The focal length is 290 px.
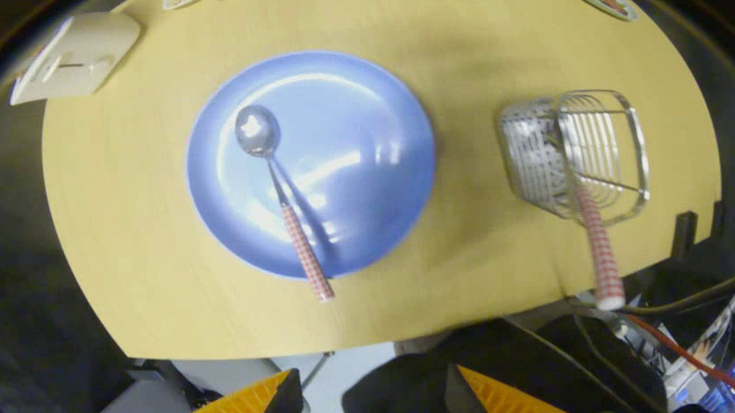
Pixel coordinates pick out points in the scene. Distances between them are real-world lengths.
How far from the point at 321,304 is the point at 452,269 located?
132 millimetres

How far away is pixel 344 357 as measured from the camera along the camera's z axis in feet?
3.184

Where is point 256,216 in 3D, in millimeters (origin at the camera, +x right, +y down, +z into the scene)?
(-97, 7, 243)

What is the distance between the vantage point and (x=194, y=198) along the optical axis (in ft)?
0.716

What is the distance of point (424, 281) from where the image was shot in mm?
258

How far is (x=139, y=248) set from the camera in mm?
263

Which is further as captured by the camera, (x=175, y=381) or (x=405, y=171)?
(x=175, y=381)

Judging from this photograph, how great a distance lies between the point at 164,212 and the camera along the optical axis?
255 millimetres

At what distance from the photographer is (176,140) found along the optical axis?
9.48 inches

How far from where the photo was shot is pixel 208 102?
207 mm

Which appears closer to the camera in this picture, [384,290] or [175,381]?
[384,290]

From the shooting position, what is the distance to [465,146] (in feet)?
0.776

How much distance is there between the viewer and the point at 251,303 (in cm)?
26.8

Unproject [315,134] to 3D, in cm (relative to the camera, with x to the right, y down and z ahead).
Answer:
(-4.2, -6.9, 23.2)

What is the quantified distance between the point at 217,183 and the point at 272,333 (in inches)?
7.34

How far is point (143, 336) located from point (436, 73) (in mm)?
513

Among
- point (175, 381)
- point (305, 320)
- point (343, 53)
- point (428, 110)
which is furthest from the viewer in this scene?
point (175, 381)

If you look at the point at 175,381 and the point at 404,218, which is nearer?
the point at 404,218

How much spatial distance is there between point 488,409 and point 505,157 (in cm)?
22.4

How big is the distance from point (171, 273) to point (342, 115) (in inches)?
10.23

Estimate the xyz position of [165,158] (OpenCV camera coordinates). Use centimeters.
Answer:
(-20.5, -6.9, 24.4)

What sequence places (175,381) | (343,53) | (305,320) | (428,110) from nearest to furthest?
(343,53)
(428,110)
(305,320)
(175,381)

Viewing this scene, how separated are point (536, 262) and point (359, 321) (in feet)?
0.632
